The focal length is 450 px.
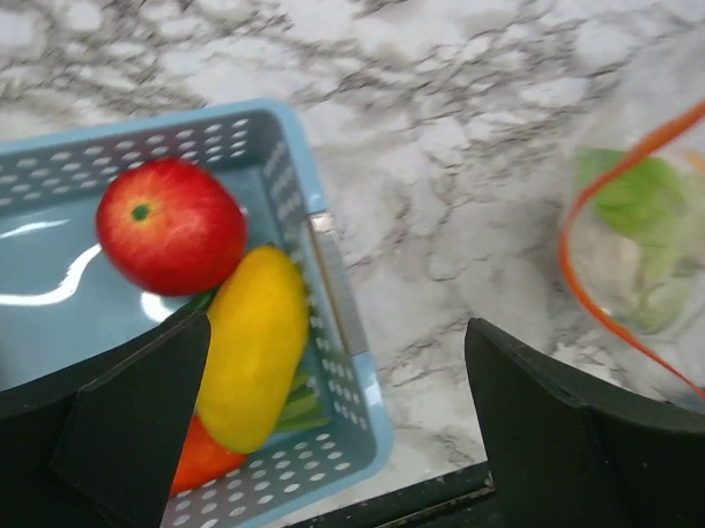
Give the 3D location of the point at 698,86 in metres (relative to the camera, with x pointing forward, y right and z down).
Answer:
(0.447, 0.343, -0.176)

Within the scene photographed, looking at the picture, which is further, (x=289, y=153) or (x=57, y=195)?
(x=57, y=195)

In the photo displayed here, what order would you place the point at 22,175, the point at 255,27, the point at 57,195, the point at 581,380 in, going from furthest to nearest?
the point at 255,27 → the point at 57,195 → the point at 22,175 → the point at 581,380

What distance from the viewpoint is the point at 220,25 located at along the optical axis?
1.044ft

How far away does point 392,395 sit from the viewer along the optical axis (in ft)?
1.093

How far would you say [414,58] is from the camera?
35.9cm

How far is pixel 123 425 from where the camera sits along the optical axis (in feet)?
0.308

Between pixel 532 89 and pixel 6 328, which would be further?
pixel 532 89

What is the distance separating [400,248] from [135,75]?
21.7cm

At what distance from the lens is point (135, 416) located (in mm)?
99

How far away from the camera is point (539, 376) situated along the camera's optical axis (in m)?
0.092

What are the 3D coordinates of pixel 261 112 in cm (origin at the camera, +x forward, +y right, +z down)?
(24.0, -4.8, -8.0)

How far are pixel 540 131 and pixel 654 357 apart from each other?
0.751ft

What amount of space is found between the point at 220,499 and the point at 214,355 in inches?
3.25

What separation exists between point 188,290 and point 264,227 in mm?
78

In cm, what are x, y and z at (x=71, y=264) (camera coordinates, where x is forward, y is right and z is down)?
(27.8, -17.4, 0.0)

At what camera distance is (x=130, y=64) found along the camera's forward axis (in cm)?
29.9

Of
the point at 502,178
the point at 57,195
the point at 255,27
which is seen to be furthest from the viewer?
the point at 502,178

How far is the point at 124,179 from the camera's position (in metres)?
0.230

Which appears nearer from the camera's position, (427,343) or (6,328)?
(6,328)

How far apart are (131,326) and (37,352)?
54mm

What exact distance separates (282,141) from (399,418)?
0.214m

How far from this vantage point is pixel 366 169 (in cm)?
34.1
